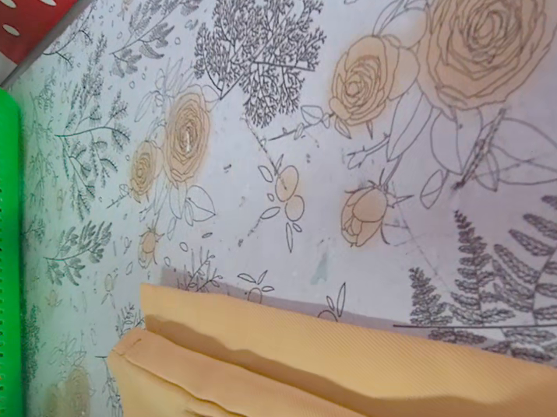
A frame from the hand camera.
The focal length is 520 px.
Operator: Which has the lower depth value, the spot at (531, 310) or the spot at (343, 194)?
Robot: the spot at (531, 310)
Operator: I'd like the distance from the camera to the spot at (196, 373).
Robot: approx. 198 mm
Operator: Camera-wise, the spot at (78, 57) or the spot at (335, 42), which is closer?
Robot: the spot at (335, 42)
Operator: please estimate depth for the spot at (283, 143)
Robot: approx. 199 mm
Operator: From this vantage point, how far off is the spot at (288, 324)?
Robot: approx. 175 mm
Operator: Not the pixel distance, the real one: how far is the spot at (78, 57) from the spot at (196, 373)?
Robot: approx. 251 mm
